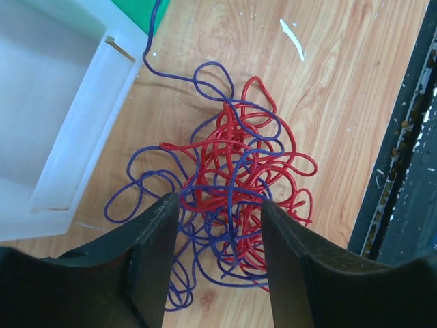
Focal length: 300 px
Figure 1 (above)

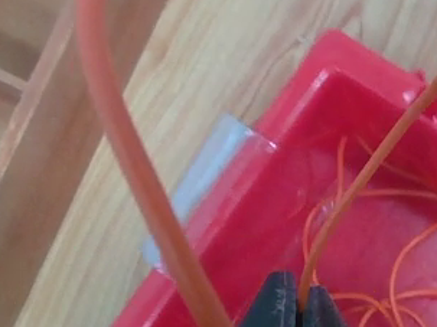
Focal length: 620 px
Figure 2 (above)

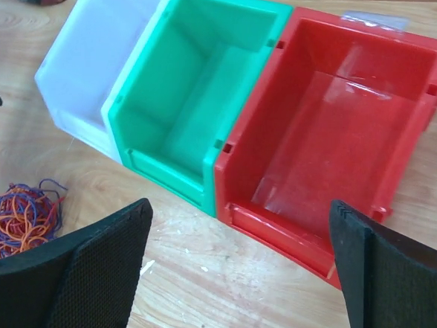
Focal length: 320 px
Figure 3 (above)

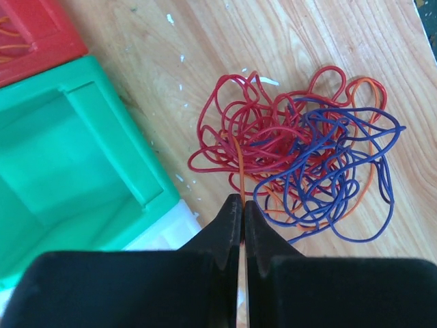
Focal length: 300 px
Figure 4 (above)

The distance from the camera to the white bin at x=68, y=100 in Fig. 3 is 387 mm.
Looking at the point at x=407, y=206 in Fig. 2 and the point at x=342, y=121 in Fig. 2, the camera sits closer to the point at x=342, y=121 in Fig. 2.
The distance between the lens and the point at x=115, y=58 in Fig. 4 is 226 mm.
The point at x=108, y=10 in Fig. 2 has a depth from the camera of 243 mm.
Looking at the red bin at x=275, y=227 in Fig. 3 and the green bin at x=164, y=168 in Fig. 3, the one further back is the green bin.
